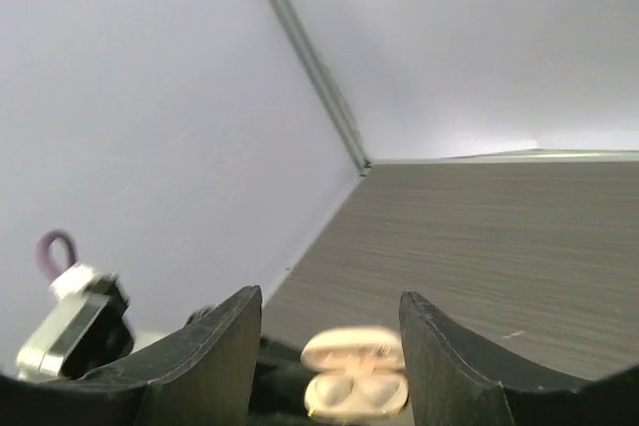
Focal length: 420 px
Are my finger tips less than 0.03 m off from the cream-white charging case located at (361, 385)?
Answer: no
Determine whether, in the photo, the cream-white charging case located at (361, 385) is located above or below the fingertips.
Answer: below
